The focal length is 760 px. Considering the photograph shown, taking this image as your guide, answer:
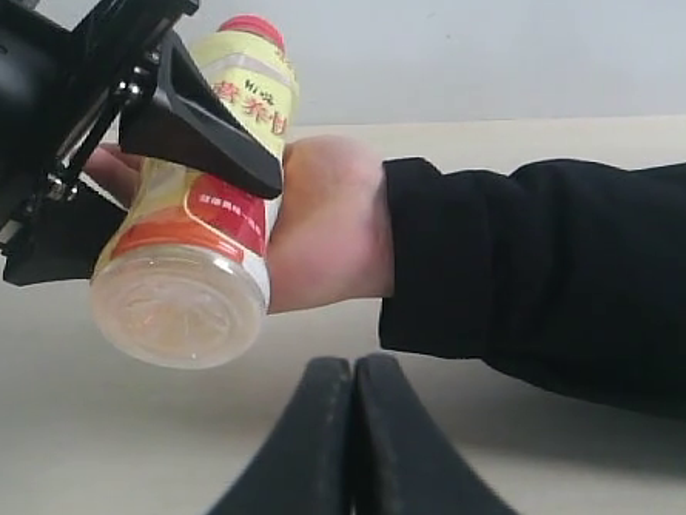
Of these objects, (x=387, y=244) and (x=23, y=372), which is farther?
(x=23, y=372)

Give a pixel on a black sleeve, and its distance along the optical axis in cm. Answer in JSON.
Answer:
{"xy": [592, 279], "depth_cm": 31.7}

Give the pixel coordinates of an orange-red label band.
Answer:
(215,213)

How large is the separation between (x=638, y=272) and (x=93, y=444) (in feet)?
0.889

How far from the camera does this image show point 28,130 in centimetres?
25.2

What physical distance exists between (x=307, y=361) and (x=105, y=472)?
0.120 m

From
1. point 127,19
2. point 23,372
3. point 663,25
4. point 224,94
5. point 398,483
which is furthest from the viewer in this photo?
point 663,25

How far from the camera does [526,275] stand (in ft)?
1.050

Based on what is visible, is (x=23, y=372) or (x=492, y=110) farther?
(x=492, y=110)

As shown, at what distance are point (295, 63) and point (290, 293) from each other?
0.391m

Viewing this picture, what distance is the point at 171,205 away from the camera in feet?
0.854

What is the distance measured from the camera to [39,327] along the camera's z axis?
0.463 metres

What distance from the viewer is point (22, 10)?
0.823 ft

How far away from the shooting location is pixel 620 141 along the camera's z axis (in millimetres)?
658

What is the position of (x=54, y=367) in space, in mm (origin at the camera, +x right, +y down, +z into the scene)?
(-162, 61, 435)

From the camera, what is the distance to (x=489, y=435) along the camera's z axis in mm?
390

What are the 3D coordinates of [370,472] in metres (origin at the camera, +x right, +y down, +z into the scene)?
(0.003, 0.026, 0.093)

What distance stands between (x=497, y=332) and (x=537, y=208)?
0.183ft

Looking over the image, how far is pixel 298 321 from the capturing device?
18.26 inches
